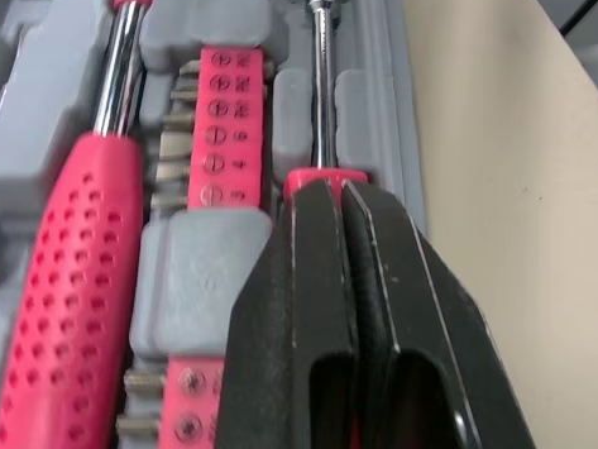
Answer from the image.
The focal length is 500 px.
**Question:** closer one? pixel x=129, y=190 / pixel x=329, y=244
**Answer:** Pretty sure it's pixel x=329, y=244.

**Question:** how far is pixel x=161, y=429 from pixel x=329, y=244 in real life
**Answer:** ~4.5 centimeters

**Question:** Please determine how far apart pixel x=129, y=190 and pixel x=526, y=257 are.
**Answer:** roughly 10.0 centimeters

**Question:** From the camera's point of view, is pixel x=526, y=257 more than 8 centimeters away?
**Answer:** Yep

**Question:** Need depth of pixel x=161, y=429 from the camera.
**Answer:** Roughly 8.5 centimeters from the viewpoint.

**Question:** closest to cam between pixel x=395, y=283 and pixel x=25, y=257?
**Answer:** Should be pixel x=395, y=283.

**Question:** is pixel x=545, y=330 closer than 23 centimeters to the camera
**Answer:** Yep

